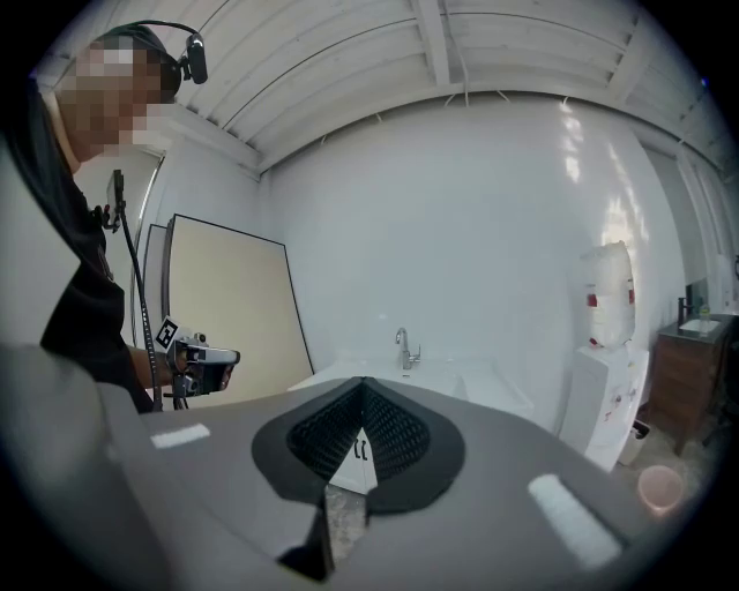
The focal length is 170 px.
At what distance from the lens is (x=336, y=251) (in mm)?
1276

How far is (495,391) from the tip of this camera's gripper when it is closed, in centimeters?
82.9

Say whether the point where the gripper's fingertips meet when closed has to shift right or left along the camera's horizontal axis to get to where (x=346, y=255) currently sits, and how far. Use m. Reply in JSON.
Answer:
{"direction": "left", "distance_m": 0.124}

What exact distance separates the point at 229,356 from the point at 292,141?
195.1 cm

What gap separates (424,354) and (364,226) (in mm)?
948

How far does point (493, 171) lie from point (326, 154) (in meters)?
1.403

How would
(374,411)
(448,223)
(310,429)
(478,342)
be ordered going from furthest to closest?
1. (448,223)
2. (478,342)
3. (374,411)
4. (310,429)

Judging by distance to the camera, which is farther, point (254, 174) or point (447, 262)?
point (254, 174)

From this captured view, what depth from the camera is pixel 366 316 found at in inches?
45.97

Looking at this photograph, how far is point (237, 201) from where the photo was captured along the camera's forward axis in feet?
4.606

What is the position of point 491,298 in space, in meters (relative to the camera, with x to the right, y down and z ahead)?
(0.726, 0.046, 0.879)

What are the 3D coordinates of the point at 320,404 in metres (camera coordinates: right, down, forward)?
(-0.022, 0.056, 0.076)

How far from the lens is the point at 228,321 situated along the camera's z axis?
2.826ft

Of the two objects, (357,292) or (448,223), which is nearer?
(448,223)

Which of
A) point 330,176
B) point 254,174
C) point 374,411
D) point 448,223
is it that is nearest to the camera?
point 374,411

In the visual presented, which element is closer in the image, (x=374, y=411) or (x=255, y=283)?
(x=374, y=411)

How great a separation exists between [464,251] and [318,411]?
3.634 ft

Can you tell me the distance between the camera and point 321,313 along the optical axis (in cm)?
130.3

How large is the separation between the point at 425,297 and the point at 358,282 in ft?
1.496

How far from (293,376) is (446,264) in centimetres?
127.7

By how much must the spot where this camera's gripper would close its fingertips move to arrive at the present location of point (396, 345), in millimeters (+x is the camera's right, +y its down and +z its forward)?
(209, 303, 978)

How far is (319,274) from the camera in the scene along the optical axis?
1.324 metres

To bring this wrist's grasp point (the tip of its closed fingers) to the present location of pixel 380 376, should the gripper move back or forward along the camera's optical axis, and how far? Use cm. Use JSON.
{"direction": "forward", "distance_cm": 83.3}

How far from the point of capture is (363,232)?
3.935ft

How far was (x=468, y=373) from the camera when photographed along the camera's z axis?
31.99 inches

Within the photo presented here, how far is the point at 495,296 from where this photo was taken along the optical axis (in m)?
0.869

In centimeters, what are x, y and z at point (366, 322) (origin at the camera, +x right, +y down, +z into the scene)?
(1.0, 21.8, 116.6)
